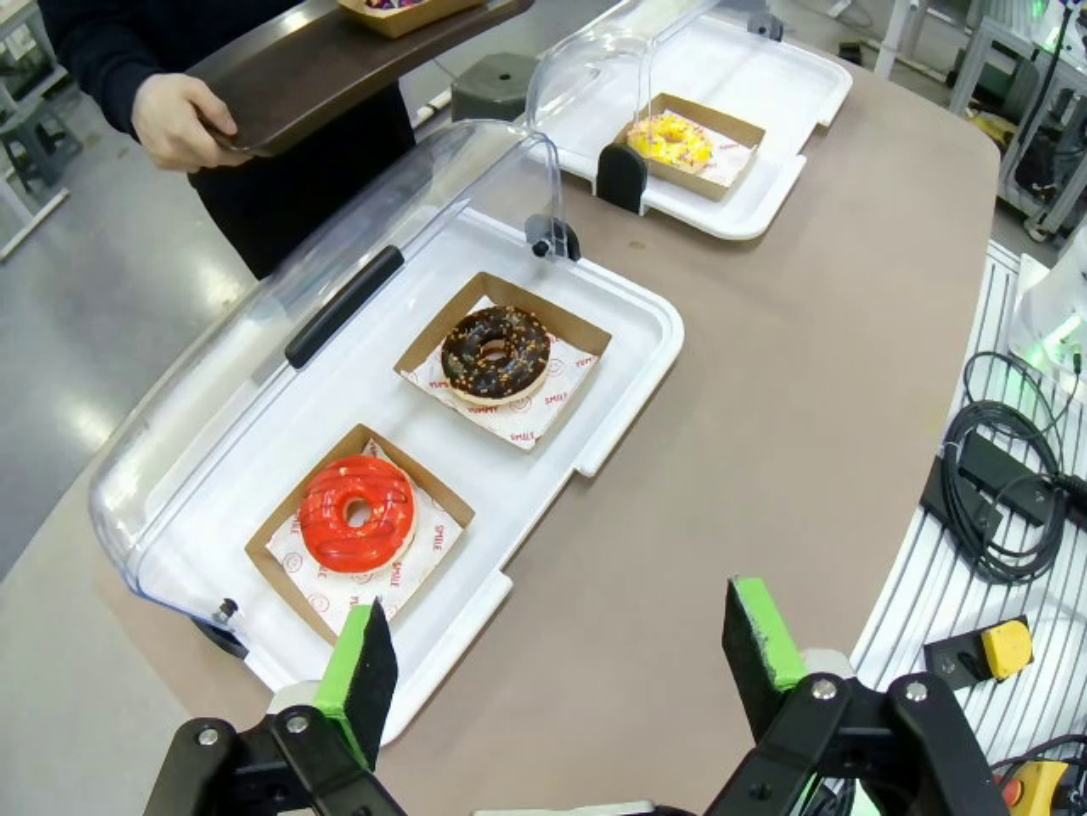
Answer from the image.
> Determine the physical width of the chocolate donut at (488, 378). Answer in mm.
Maybe 91 millimetres.
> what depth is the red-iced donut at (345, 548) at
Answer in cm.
The red-iced donut at (345, 548) sits about 43.8 centimetres away.
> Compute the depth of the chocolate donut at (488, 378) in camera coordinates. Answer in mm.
505 millimetres, roughly.
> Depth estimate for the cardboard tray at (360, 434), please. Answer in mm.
Close to 487 millimetres.
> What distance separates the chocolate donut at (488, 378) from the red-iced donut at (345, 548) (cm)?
Roughly 17.9 centimetres.
